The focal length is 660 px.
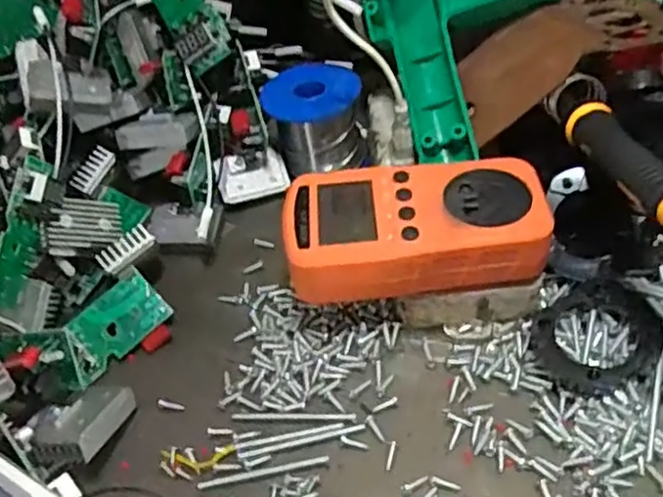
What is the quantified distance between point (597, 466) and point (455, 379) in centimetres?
7.5

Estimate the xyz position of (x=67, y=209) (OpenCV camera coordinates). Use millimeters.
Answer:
(-148, -22, 373)

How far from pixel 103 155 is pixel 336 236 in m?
0.18

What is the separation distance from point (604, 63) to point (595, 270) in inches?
5.53

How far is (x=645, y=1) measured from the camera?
38.8 cm

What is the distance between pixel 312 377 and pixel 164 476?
8.5cm

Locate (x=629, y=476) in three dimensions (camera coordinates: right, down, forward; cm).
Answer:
(13.0, 10.0, 29.1)

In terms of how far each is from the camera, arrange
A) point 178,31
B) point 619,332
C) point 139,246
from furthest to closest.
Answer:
point 178,31
point 139,246
point 619,332

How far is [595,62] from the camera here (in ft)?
1.33

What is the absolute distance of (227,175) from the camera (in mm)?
428

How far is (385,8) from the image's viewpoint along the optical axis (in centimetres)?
42.3

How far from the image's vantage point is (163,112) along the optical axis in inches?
16.12

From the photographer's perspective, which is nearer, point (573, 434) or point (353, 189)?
point (573, 434)

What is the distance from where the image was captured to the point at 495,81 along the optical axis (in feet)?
1.28

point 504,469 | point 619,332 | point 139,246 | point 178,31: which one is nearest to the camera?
point 504,469

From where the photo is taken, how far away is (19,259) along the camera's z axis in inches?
13.94

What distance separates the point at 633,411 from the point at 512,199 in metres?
0.11

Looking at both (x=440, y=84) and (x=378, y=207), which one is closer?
(x=378, y=207)

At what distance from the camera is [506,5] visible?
0.40m

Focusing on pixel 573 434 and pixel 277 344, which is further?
pixel 277 344

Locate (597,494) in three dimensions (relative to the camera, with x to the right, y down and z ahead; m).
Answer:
(0.115, 0.106, 0.286)

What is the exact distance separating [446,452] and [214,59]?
268 mm

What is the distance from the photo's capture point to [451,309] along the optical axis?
34.1 centimetres
